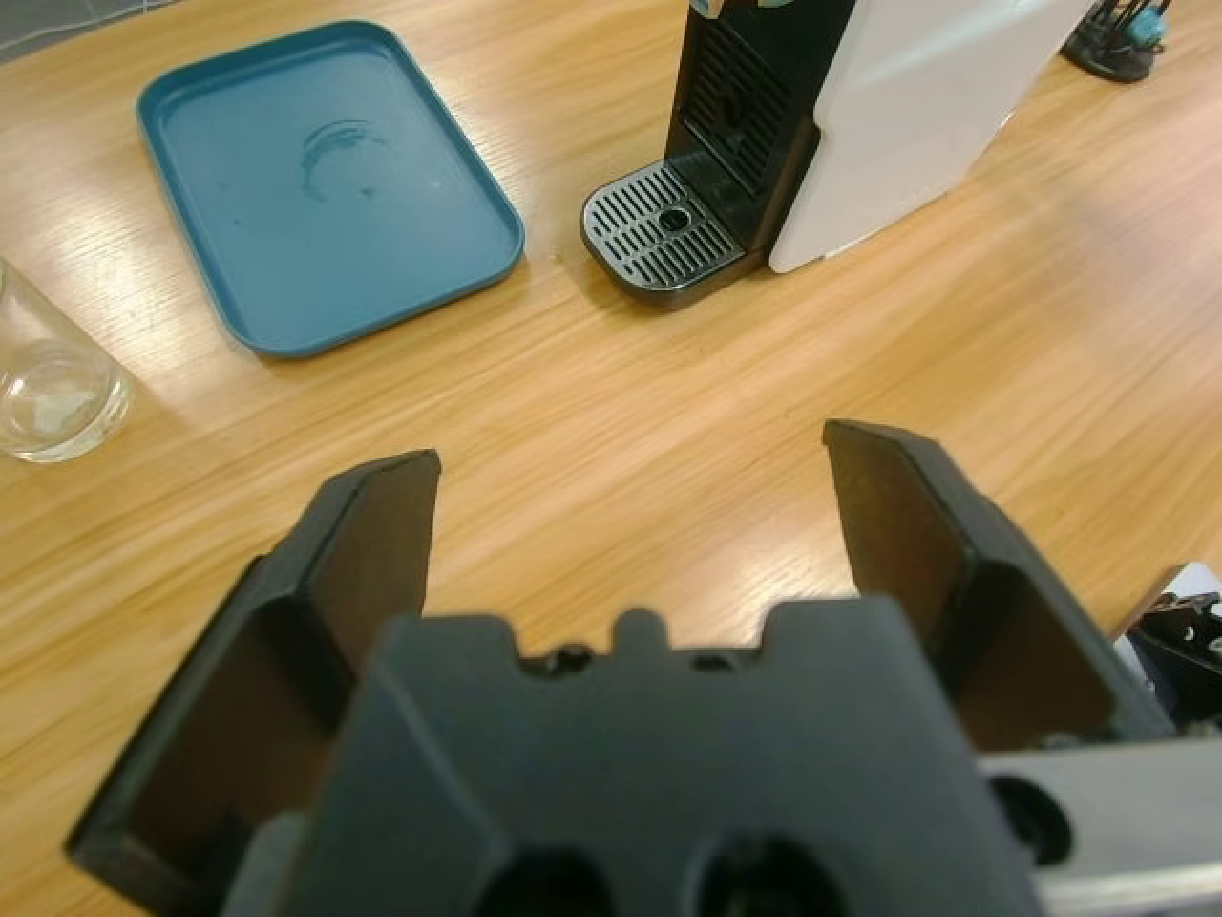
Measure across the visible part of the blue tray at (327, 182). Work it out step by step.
Physical size ≈ 17.2 cm
Edge pixels: (185, 236), (458, 127)
Apparent size = √((458 - 185)² + (236 - 127)²) = 294 px
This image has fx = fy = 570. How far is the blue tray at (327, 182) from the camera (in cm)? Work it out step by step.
Distance = focal length × physical size / apparent size = 570 × 17.2 / 294 = 33.3 cm
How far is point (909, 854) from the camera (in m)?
0.039
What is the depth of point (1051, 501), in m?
0.322
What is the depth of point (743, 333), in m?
0.340
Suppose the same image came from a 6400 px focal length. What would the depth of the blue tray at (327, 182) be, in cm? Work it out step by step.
Distance = focal length × physical size / apparent size = 6400 × 17.2 / 294 = 374.4 cm
